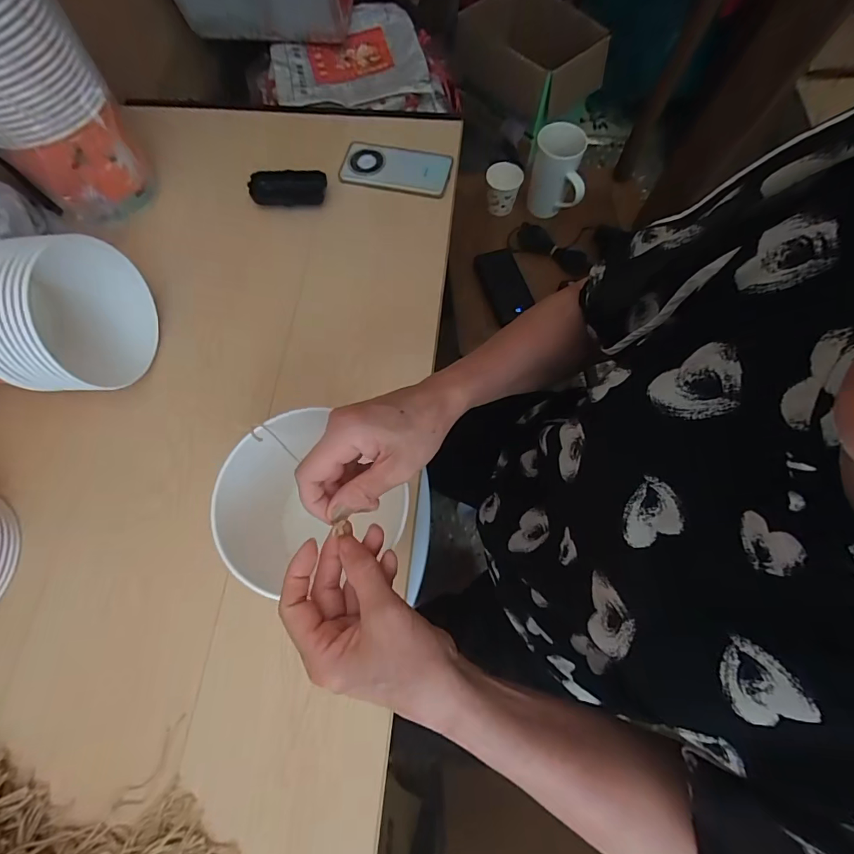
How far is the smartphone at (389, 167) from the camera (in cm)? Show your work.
Edge pixels: (343, 160), (450, 178)
Physical size across the line of sight ≈ 16.5 cm
Size in the image = sqrt((450 - 343)^2 + (178 - 160)^2) = 109 px
Focal length ≈ 440 px
Distance from the camera = focal length * physical size / size in the image = 440 * 16.5 / 109 = 66.6 cm
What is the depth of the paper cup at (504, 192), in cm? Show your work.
Edge pixels: (504, 161), (504, 216)
Physical size across the line of sight ≈ 10.9 cm
Size in the image = 216 - 161 = 55 px
Distance from the camera = focal length * physical size / size in the image = 440 * 10.9 / 55 = 87.2 cm
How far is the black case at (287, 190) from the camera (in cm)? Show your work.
Edge pixels: (248, 188), (327, 188)
Physical size across the line of sight ≈ 11.7 cm
Size in the image = 327 - 248 = 79 px
Distance from the camera = focal length * physical size / size in the image = 440 * 11.7 / 79 = 65.2 cm
